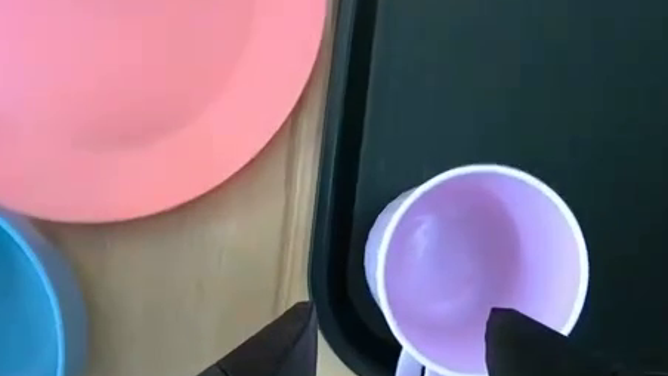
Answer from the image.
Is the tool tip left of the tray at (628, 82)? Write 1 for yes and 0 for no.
1
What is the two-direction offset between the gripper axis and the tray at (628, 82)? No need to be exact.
15 cm to the right, 5 cm up
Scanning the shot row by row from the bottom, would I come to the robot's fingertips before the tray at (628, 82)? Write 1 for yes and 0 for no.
1
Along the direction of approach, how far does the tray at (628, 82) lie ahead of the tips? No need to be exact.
Roughly 21 cm
